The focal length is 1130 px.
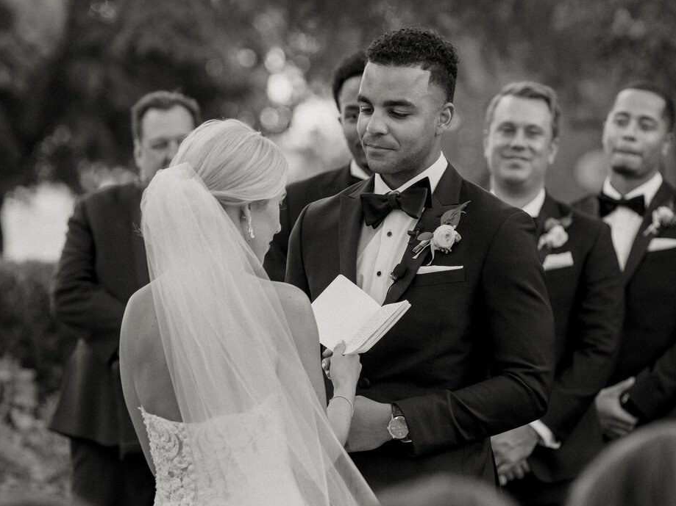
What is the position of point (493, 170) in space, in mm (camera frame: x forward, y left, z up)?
(5629, -776, 415)

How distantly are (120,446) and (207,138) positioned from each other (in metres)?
2.49

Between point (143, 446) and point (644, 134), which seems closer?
point (143, 446)

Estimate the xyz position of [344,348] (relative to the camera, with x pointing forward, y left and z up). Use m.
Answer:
(3.74, -0.02, -0.32)

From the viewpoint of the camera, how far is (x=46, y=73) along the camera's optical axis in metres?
16.4

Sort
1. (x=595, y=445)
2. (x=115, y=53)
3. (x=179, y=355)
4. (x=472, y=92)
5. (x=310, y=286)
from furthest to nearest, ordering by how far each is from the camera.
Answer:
(x=115, y=53), (x=472, y=92), (x=595, y=445), (x=310, y=286), (x=179, y=355)

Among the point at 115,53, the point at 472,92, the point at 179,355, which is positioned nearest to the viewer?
the point at 179,355

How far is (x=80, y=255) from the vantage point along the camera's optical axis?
5.93 m

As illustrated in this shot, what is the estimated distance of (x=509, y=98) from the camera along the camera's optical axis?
5.66m

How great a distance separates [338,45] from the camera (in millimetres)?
11450

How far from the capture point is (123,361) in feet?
11.7

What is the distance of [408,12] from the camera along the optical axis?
11216 mm

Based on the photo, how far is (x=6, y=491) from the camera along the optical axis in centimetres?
705

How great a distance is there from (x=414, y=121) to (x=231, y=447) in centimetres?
127

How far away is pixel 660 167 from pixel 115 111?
1149cm

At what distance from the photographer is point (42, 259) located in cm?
969

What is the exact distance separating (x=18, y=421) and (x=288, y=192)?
3.36 metres

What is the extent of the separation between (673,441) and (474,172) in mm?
20136

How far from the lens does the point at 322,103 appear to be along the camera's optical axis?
16941 millimetres

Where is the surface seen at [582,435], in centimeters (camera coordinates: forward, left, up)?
(529, -115, -86)

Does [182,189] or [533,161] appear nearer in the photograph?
[182,189]

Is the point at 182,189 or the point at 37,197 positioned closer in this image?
the point at 182,189

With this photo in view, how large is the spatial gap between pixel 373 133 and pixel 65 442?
17.3 ft
